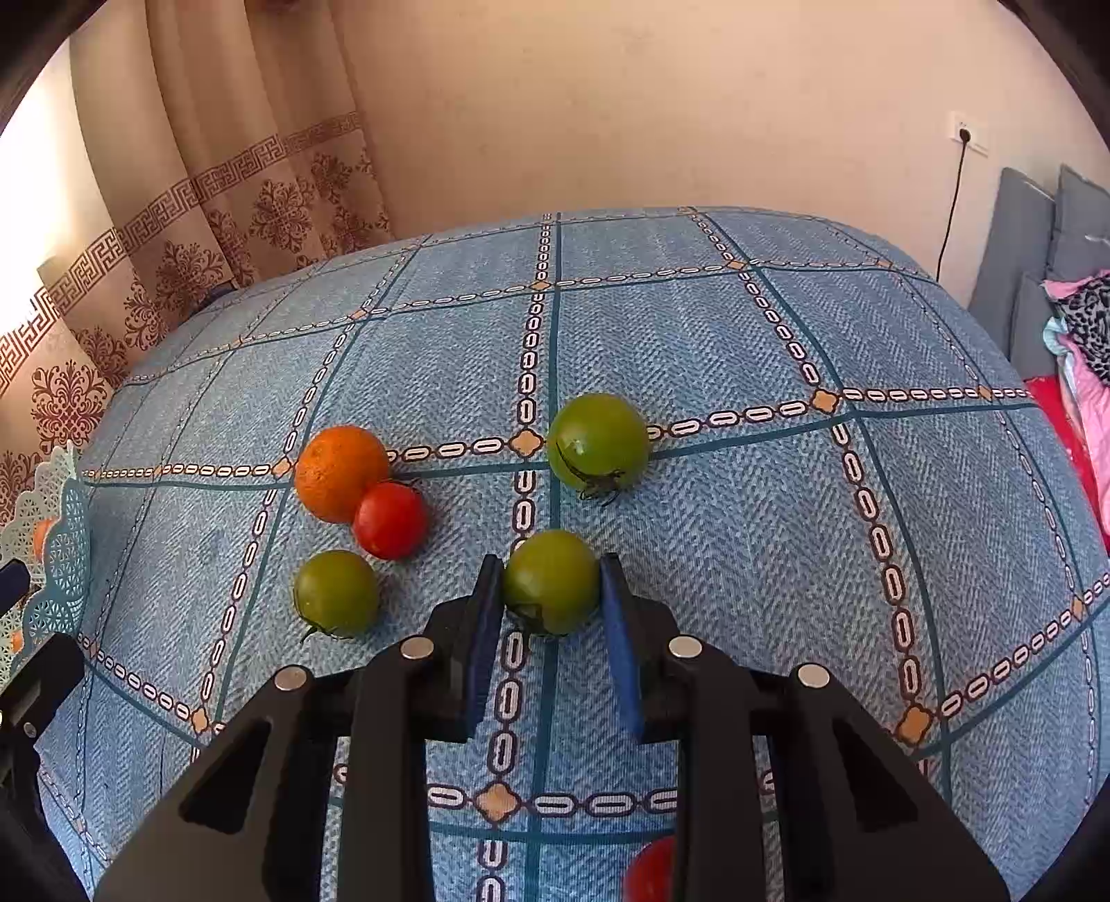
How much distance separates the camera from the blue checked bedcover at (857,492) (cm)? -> Estimated at 12.7 cm.
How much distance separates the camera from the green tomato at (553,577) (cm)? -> Estimated at 10.7 cm.
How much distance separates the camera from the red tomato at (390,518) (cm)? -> Estimated at 13.3 cm.
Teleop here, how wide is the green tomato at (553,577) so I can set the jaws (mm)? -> Probably around 27 mm.
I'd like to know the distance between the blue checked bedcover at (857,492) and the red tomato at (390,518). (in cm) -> 16.5 cm
